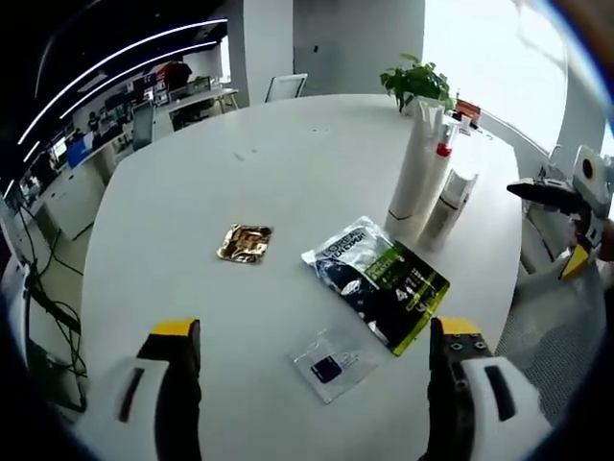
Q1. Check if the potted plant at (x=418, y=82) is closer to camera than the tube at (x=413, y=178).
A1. No.

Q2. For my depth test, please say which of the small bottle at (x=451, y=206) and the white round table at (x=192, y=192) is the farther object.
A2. The white round table.

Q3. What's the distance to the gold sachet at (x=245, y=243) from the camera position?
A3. Around 26.4 cm.

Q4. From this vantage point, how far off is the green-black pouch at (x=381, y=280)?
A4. Around 21.9 cm.

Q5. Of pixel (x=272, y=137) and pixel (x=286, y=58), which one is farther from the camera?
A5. Pixel (x=286, y=58).

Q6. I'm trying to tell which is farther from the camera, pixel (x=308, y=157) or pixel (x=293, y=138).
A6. Pixel (x=293, y=138).

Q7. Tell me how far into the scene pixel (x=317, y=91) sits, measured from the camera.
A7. Around 282.0 cm.

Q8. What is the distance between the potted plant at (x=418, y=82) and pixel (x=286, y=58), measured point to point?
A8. Around 240.3 cm.

